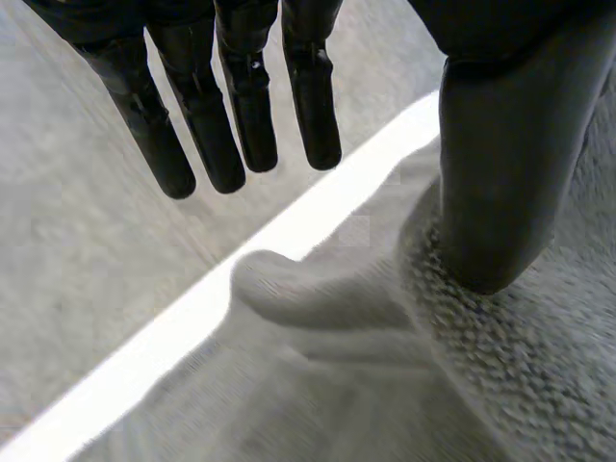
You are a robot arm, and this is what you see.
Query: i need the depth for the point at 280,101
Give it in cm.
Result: 73.1 cm.
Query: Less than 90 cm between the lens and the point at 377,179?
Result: Yes.
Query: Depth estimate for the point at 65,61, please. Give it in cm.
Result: 54.3 cm.
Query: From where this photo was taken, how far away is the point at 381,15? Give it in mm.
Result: 888 mm.
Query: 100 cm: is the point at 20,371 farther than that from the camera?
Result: No.
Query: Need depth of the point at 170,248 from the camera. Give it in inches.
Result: 24.0 in.
